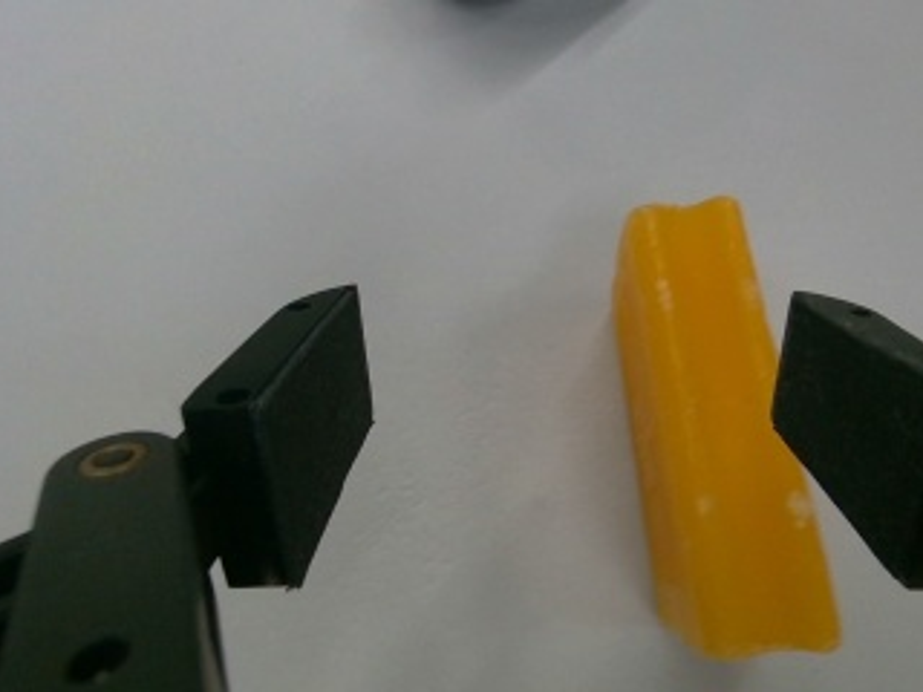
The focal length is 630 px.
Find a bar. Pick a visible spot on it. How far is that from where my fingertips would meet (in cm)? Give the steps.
Where the fingertips would meet: pixel (586, 357), depth: about 11.2 cm
Bar: pixel (713, 445), depth: about 14.2 cm
Ahead = object depth - fingertip depth = 14.2 - 11.2 = 3.0 cm
Right of the fingertips: about 3.2 cm
Down from the fingertips: about 2.1 cm
Straight-line distance = sqrt(ahead^2 + right^2 + down^2) = sqrt(3.0^2 + 3.2^2 + 2.1^2) = 4.9 cm
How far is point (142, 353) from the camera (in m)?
0.220
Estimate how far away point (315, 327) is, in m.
0.090
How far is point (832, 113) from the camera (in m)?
0.247
